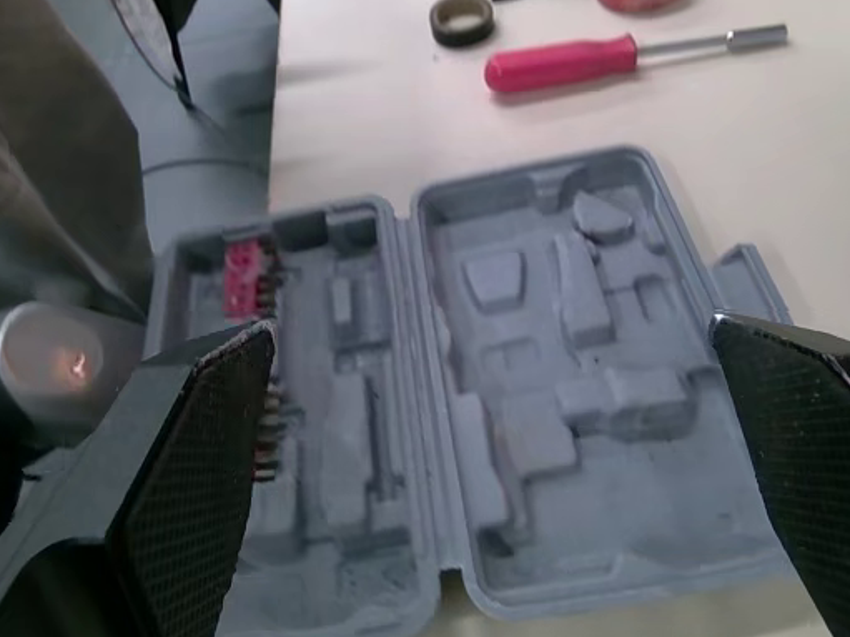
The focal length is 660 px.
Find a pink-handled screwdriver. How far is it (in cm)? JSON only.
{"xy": [561, 64], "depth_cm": 37.2}
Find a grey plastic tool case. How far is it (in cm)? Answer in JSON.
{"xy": [513, 418], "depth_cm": 26.0}
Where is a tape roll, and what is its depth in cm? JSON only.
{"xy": [461, 17], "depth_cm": 43.1}
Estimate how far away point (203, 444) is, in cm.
7.2
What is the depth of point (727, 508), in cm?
23.1
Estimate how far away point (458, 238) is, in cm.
31.8
